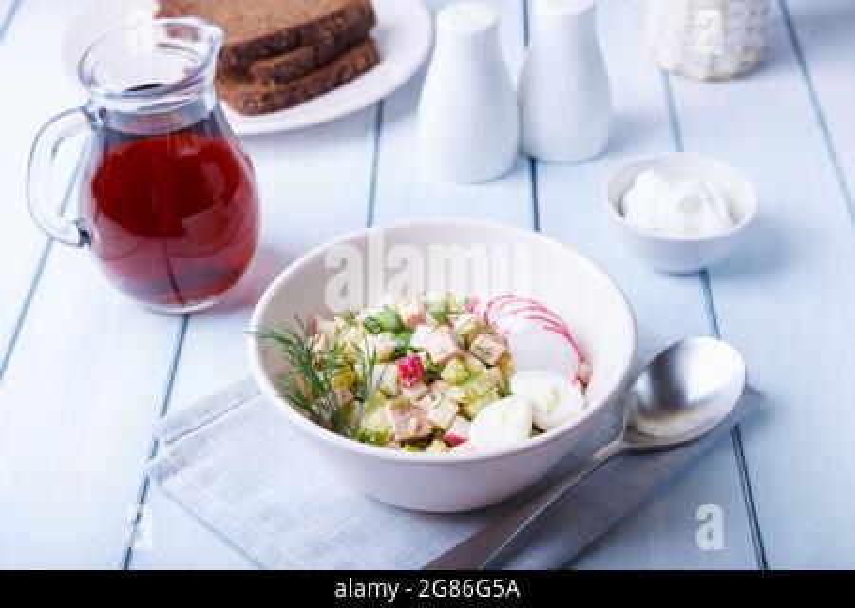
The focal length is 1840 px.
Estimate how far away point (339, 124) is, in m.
1.06
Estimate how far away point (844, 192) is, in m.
0.99
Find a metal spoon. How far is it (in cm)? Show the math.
Pixel: (648, 426)
Edge pixels: (424, 567), (736, 354)
Apparent size = sqrt((736 - 424)^2 + (567 - 354)^2) = 378 px
True size: about 16.9 cm
Distance from the camera = focal length * true size / apparent size = 1840 * 16.9 / 378 = 82.3 cm
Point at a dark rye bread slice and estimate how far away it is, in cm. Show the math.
Pixel: (295, 88)
Edge pixels: (223, 99), (379, 59)
Apparent size = sqrt((379 - 223)^2 + (99 - 59)^2) = 161 px
True size: about 9.2 cm
Distance from the camera = focal length * true size / apparent size = 1840 * 9.2 / 161 = 105.1 cm
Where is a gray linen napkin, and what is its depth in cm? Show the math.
Pixel: (365, 531)
Edge pixels: (149, 474), (759, 405)
Apparent size = sqrt((759 - 149)^2 + (474 - 405)^2) = 614 px
True size: about 26.5 cm
Distance from the camera = focal length * true size / apparent size = 1840 * 26.5 / 614 = 79.4 cm
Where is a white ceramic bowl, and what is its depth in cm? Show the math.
Pixel: (455, 472)
Edge pixels: (261, 388), (633, 339)
Apparent size = sqrt((633 - 261)^2 + (388 - 339)^2) = 375 px
True size: about 16.2 cm
Distance from the camera = focal length * true size / apparent size = 1840 * 16.2 / 375 = 79.5 cm
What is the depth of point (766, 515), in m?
0.80
